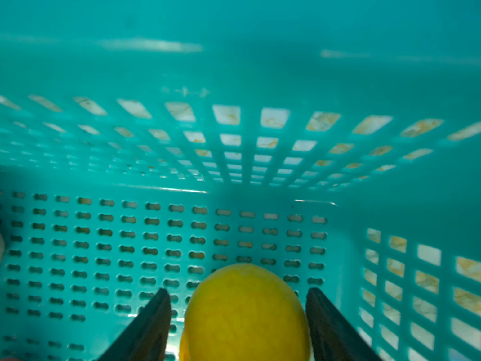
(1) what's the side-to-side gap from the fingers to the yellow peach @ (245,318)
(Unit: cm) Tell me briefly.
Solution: 0.4 centimeters right, roughly.
